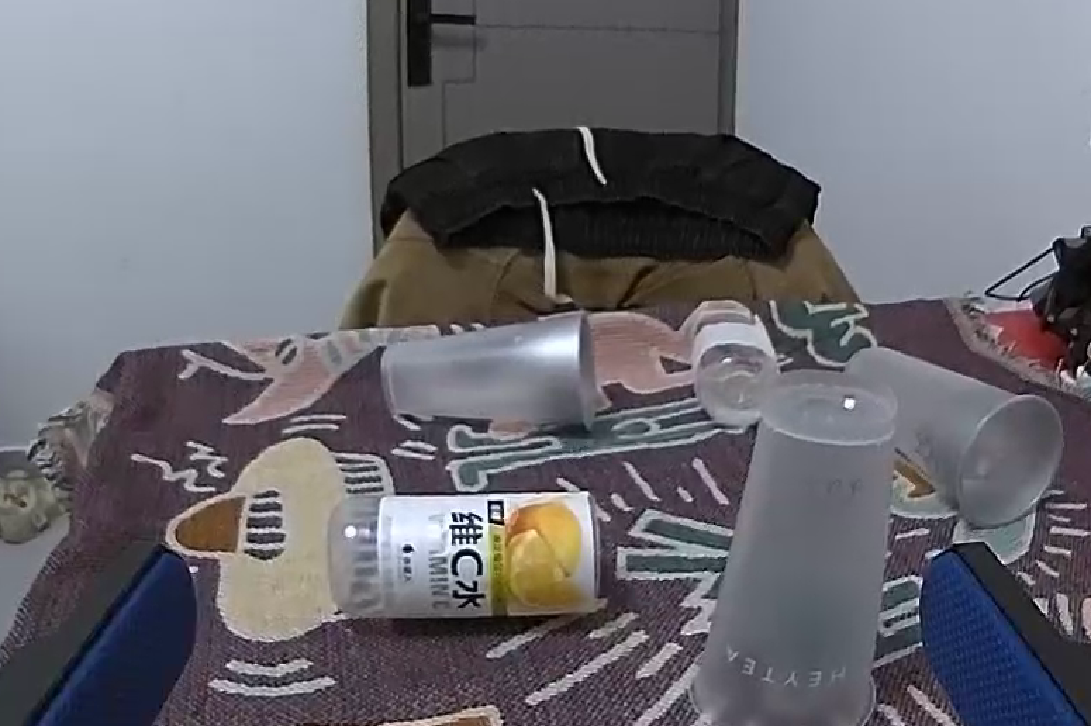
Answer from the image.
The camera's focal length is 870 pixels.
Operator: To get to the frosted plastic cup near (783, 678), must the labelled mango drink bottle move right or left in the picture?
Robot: right
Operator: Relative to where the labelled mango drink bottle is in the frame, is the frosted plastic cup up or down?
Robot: down
